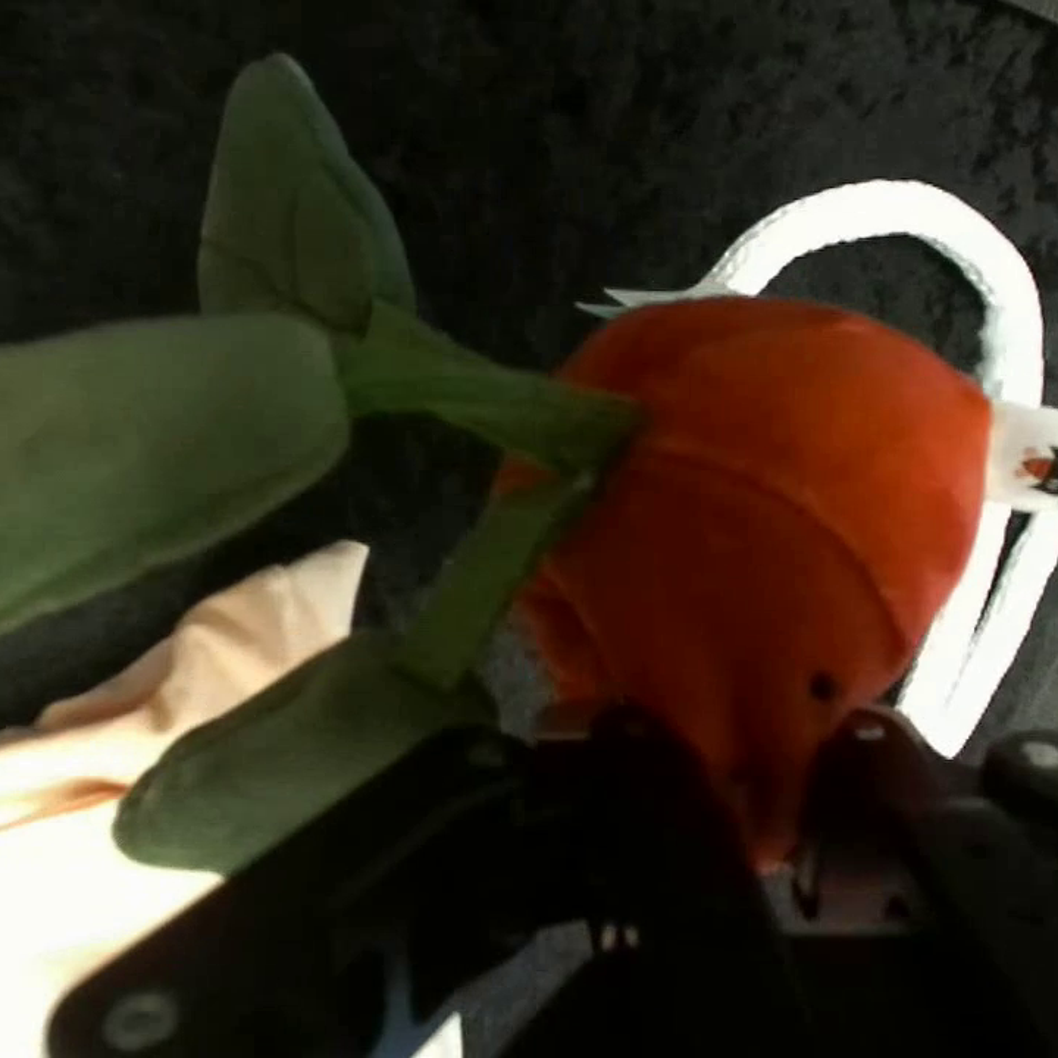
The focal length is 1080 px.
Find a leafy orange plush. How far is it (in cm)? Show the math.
Position in the image: (770, 454)
Edge pixels: (615, 701), (867, 318)
Span in the image = √((867 - 615)² + (701 - 318)²) = 458 px
True span ≈ 6.1 cm
Distance = focal length × true span / span in the image = 1080 × 6.1 / 458 = 14.4 cm
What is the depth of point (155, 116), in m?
0.234
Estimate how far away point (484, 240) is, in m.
0.267
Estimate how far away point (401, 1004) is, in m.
0.109
